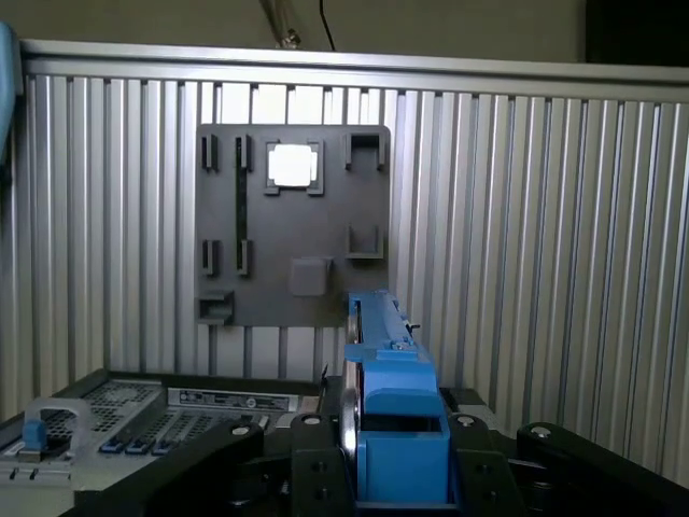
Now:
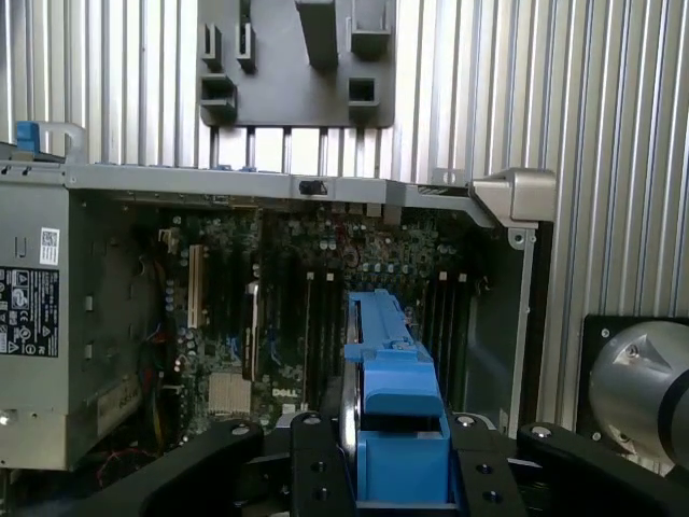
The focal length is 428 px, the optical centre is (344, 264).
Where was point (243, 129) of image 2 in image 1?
[241, 328]
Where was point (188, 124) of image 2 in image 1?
[187, 324]
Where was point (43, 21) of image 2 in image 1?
[45, 227]
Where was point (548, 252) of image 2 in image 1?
out of view
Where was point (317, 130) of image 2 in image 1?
[312, 329]
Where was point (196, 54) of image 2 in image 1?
[193, 257]
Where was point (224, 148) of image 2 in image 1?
[222, 346]
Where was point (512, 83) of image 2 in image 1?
[503, 279]
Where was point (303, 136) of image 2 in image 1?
[298, 332]
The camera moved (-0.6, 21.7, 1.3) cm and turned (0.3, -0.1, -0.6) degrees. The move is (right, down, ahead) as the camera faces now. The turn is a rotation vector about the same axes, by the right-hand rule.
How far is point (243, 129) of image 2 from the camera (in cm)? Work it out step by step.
Match in image 1: (241, 328)
Lens distortion: small
With the camera's turn undone = (241, 328) rotated by (-0.3, 0.1, 0.6) degrees = (241, 329)
Shift in y = 329 − 129 = 200 px
Pixels from centre = 329 − 264 = 65 px
Depth = (focal length × move down − pixels from centre × move ahead) ÷ shift = (428 × 21.7 − 65 × 1.3) ÷ 200 = (9287.6 − 84.5) ÷ 200 = 9203.1 ÷ 200 = 46.0 cm
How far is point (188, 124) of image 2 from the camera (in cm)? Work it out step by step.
Match in image 1: (187, 324)
Lens distortion: small
With the camera's turn undone = (187, 324) rotated by (-0.3, 0.1, 0.6) degrees = (187, 325)
Shift in y = 325 − 124 = 201 px
Pixels from centre = 325 − 264 = 61 px
Depth = (focal length × move down − pixels from centre × move ahead) ÷ shift = (428 × 21.7 − 61 × 1.3) ÷ 201 = (9287.6 − 79.3) ÷ 201 = 9208.3 ÷ 201 = 45.8 cm
